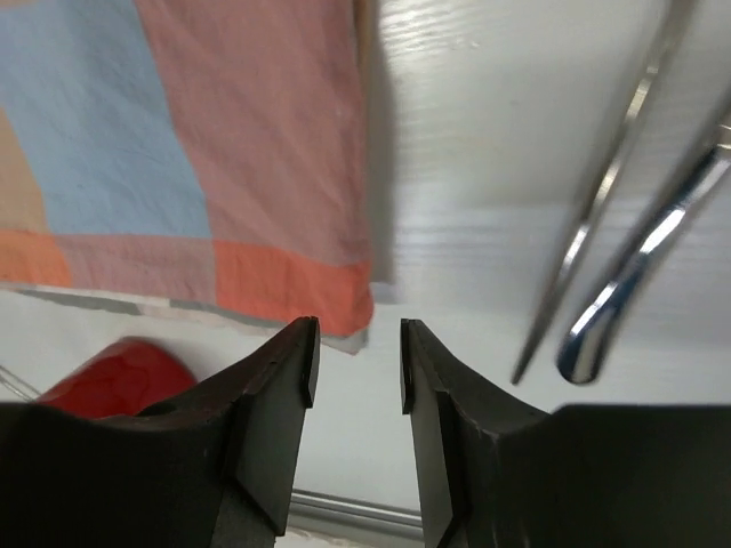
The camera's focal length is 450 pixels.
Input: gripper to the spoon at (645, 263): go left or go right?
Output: It's right for the spoon at (645, 263).
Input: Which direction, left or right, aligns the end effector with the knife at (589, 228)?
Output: That's right.
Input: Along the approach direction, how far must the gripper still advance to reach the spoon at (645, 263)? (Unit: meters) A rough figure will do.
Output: About 0.03 meters, forward only.
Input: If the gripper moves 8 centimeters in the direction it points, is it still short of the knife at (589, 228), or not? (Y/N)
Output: N
